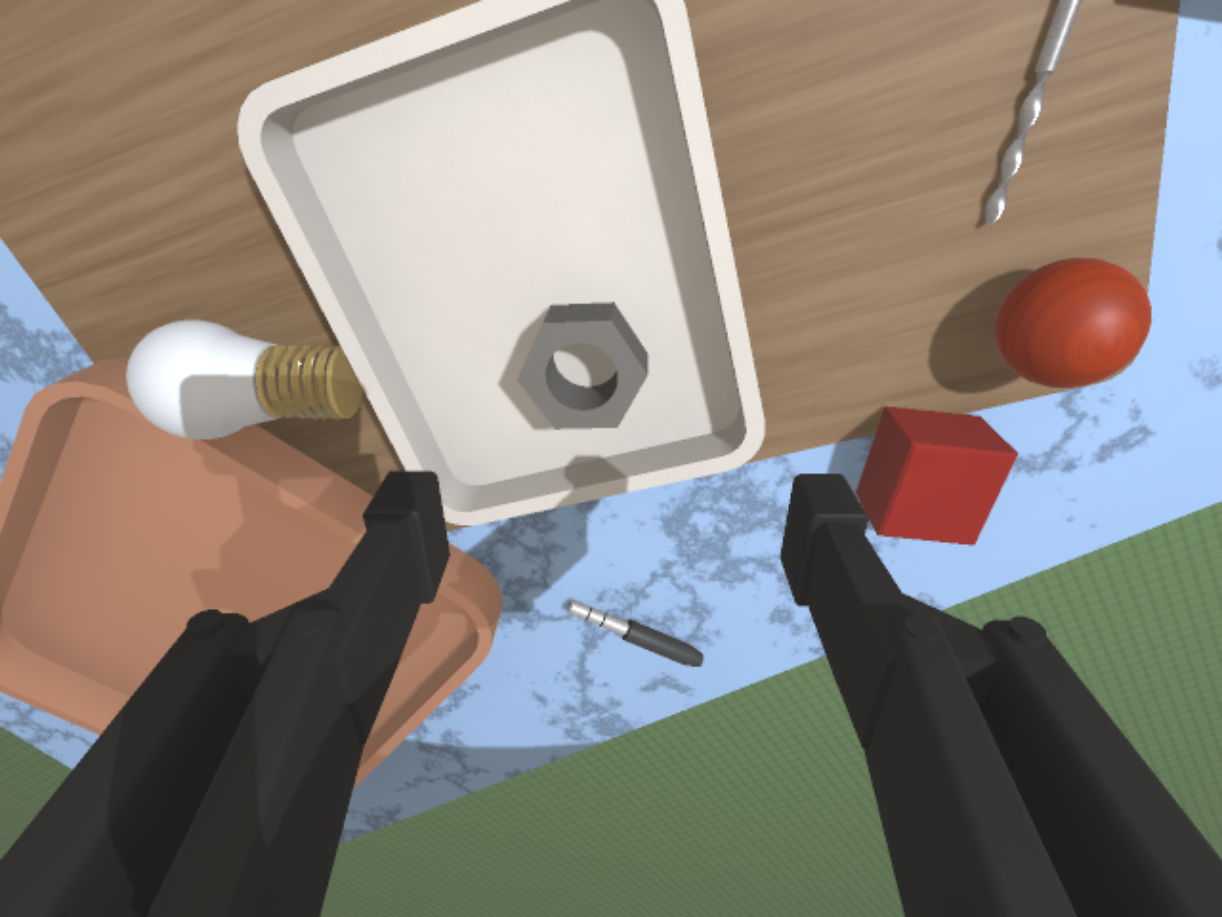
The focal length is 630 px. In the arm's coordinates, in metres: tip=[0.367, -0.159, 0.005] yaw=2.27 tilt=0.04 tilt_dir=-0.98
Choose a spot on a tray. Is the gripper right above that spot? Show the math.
Tray: at (506, 224)
Going straight down, the gripper lands at: (627, 366)
Offset right in the picture ≈ -0.040 m
Offset up in the picture ≈ 0.041 m
Picture right, in the arm's axes = (cos(yaw), sin(yaw)) = (cos(2.27), sin(2.27)) = (-0.644, 0.765)
Picture up, in the arm's axes = (-sin(yaw), cos(yaw)) = (-0.765, -0.644)
Move = offset right × picture right + offset up × picture up = -0.040 × (-0.644, 0.765) + 0.041 × (-0.765, -0.644) = (-0.006, -0.057) m
Goal = tip + move = (0.367, -0.159) + (-0.006, -0.057) = (0.361, -0.216) m
Distance to move = √((-0.006)² + (-0.057)²) = 0.057 m
Lined up (within 0.02 m)? 0.057 ≥ 0.02, so no
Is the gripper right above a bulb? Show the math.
Bulb: at (235, 381)
Going straight down, the gripper lands at: (627, 366)
Offset right in the picture ≈ -0.128 m
Offset up in the picture ≈ -0.005 m
Picture right, in the arm's axes = (cos(yaw), sin(yaw)) = (cos(2.27), sin(2.27)) = (-0.644, 0.765)
Picture up, in the arm's axes = (-sin(yaw), cos(yaw)) = (-0.765, -0.644)
Move = offset right × picture right + offset up × picture up = -0.128 × (-0.644, 0.765) + (-0.005) × (-0.765, -0.644) = (0.086, -0.095) m
Goal = tip + move = (0.367, -0.159) + (0.086, -0.095) = (0.453, -0.254) m
Distance to move = √(0.086² + (-0.095)²) = 0.128 m
Lined up (within 0.02 m)? 0.128 ≥ 0.02, so no
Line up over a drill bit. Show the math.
Drill bit: at (1033, 102)
Going straight down, the gripper lands at: (627, 366)
Offset right in the picture ≈ 0.116 m
Offset up in the picture ≈ 0.076 m
Picture right, in the arm's axes = (cos(yaw), sin(yaw)) = (cos(2.27), sin(2.27)) = (-0.644, 0.765)
Picture up, in the arm's axes = (-sin(yaw), cos(yaw)) = (-0.765, -0.644)
Move = offset right × picture right + offset up × picture up = 0.116 × (-0.644, 0.765) + 0.076 × (-0.765, -0.644) = (-0.133, 0.040) m
Goal = tip + move = (0.367, -0.159) + (-0.133, 0.040) = (0.234, -0.119) m
Distance to move = √((-0.133)² + 0.040²) = 0.139 m
Lined up before moving (within 0.02 m)? 0.139 ≥ 0.02, so no
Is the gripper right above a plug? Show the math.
Plug: at (640, 635)
Going straight down, the gripper lands at: (627, 366)
Offset right in the picture ≈ 0.008 m
Offset up in the picture ≈ -0.139 m
Picture right, in the arm's axes = (cos(yaw), sin(yaw)) = (cos(2.27), sin(2.27)) = (-0.644, 0.765)
Picture up, in the arm's axes = (-sin(yaw), cos(yaw)) = (-0.765, -0.644)
Move = offset right × picture right + offset up × picture up = 0.008 × (-0.644, 0.765) + (-0.139) × (-0.765, -0.644) = (0.101, 0.096) m
Goal = tip + move = (0.367, -0.159) + (0.101, 0.096) = (0.468, -0.063) m
Distance to move = √(0.101² + 0.096²) = 0.139 m
Lined up (within 0.02 m)? 0.139 ≥ 0.02, so no
